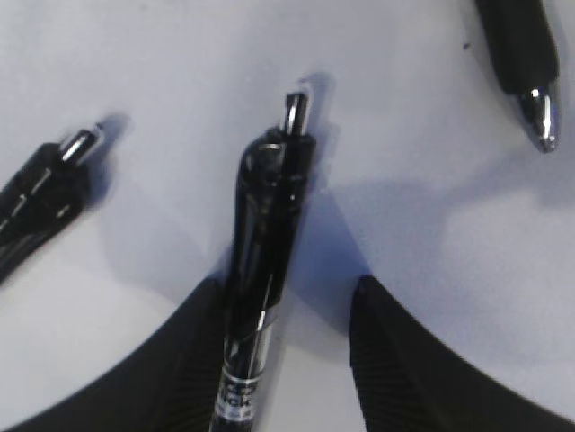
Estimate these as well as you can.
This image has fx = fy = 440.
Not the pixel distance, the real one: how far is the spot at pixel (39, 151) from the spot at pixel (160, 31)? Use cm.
approximately 3.7 centimeters
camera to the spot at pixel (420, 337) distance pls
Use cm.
approximately 8.6 centimeters
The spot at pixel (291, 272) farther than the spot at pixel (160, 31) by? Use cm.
approximately 2.3 centimeters
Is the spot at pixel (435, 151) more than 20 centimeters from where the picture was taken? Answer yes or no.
no
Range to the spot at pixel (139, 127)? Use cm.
approximately 10.1 centimeters
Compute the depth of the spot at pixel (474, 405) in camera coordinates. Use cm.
approximately 6.5 centimeters
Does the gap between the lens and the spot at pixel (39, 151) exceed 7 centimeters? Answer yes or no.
yes
